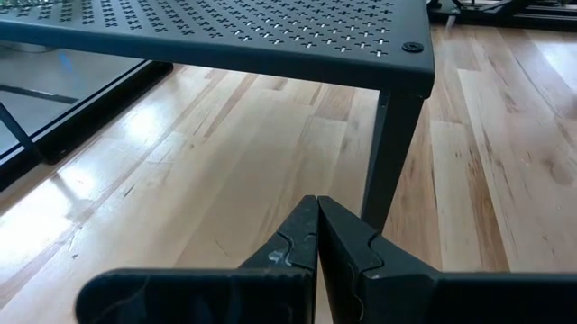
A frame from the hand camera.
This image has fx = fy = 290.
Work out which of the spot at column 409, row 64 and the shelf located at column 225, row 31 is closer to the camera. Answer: the spot at column 409, row 64
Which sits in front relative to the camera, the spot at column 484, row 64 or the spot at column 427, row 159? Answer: the spot at column 427, row 159
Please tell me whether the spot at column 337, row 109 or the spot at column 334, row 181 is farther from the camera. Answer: the spot at column 337, row 109
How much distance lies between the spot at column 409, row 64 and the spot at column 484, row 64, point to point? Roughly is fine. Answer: approximately 0.39 m
